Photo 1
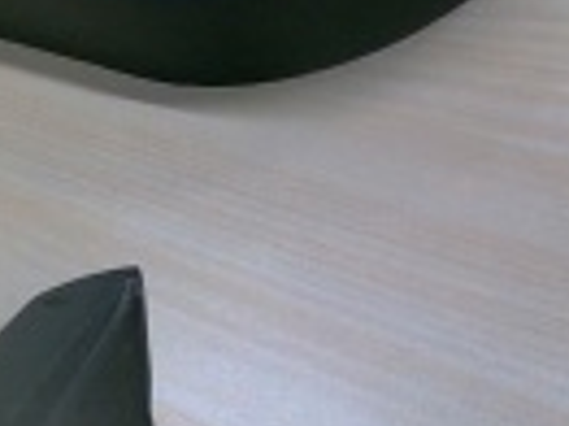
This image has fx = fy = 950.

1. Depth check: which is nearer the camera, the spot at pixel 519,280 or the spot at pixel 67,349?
the spot at pixel 67,349
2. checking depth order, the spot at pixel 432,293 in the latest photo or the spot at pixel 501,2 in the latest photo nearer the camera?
the spot at pixel 432,293 in the latest photo
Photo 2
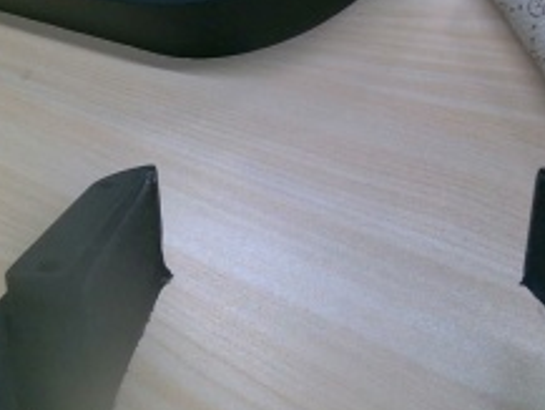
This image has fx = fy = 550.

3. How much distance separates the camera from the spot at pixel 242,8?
20.1 centimetres
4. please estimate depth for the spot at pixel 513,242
15.0 centimetres
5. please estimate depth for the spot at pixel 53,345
7.0 centimetres
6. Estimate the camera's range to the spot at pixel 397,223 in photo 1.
19.3 centimetres
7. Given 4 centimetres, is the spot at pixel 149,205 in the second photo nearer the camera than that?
nope
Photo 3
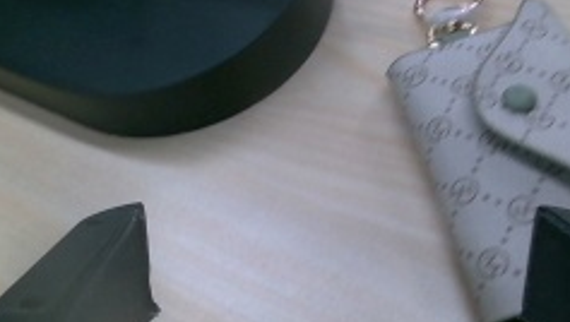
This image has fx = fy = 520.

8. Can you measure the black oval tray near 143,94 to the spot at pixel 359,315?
11.3 centimetres
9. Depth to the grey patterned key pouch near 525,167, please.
15.8 centimetres
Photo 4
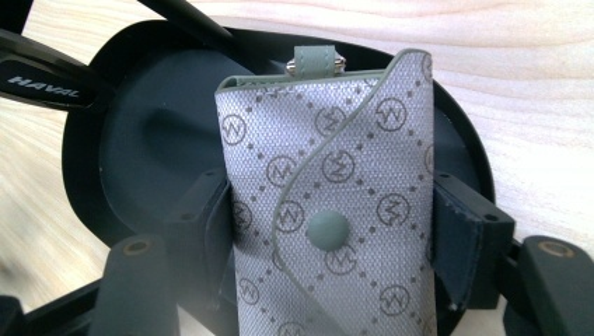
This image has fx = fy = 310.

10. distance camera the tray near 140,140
23.9 centimetres
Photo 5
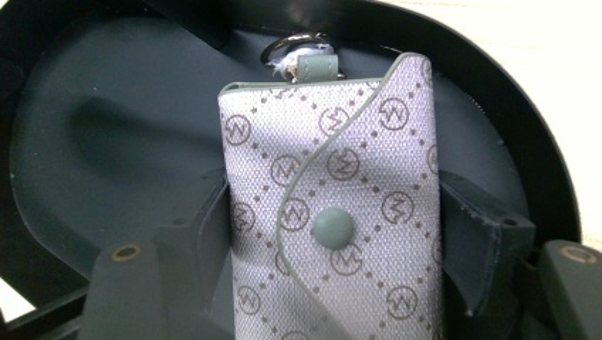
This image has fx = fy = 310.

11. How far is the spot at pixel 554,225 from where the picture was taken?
8.1 centimetres
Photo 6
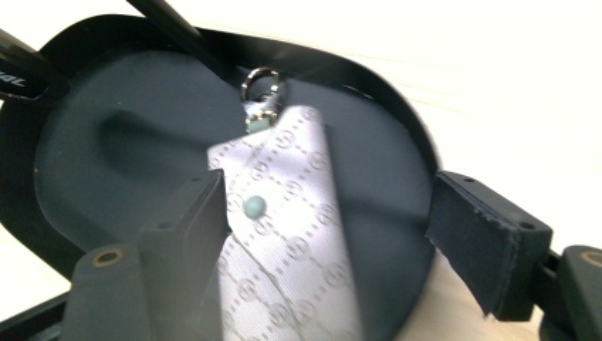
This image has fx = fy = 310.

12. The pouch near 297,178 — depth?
15.3 centimetres
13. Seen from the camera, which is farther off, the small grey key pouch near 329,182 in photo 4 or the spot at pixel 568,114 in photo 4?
the spot at pixel 568,114 in photo 4
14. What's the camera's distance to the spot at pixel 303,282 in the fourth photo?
8.2 centimetres
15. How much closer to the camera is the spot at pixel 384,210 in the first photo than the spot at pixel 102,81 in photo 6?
3.5 centimetres
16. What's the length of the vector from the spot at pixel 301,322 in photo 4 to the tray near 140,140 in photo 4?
20.9 centimetres
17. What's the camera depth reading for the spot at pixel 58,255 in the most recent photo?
18.3 centimetres
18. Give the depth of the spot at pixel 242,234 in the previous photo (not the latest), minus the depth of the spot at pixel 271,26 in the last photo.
-10.8 centimetres
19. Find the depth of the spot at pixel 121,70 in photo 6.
22.8 centimetres
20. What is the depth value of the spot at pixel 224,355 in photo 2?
16.0 centimetres
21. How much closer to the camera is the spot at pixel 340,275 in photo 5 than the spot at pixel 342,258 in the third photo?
9.7 centimetres
